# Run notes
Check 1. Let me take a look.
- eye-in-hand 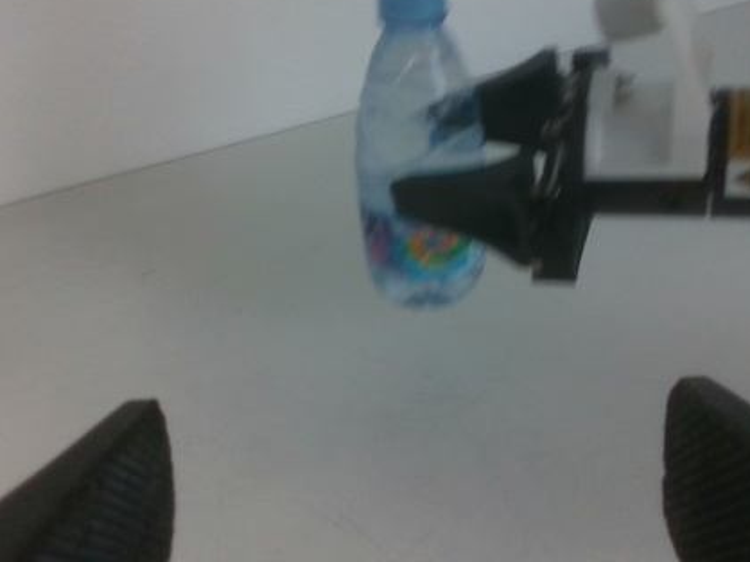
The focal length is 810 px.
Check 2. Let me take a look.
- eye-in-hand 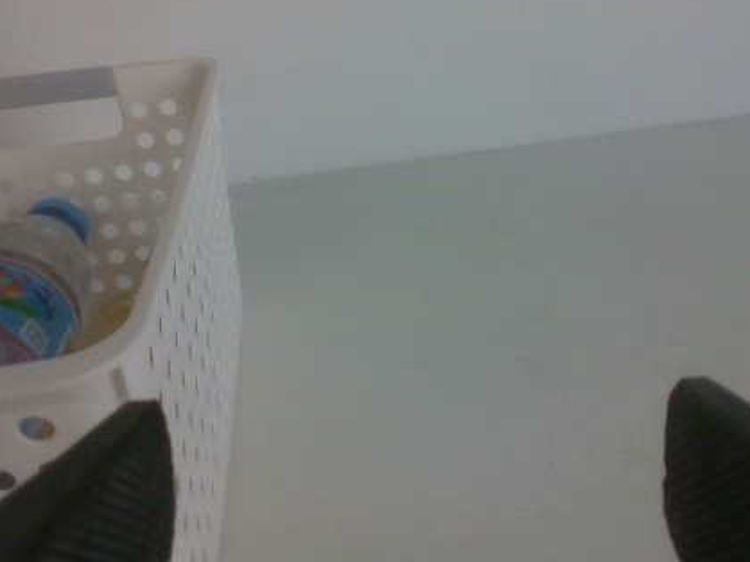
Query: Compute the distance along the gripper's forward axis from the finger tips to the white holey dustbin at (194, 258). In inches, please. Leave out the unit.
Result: 7.2
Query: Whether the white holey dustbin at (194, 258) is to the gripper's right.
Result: No.
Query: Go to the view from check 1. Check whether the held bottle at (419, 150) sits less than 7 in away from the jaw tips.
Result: No.
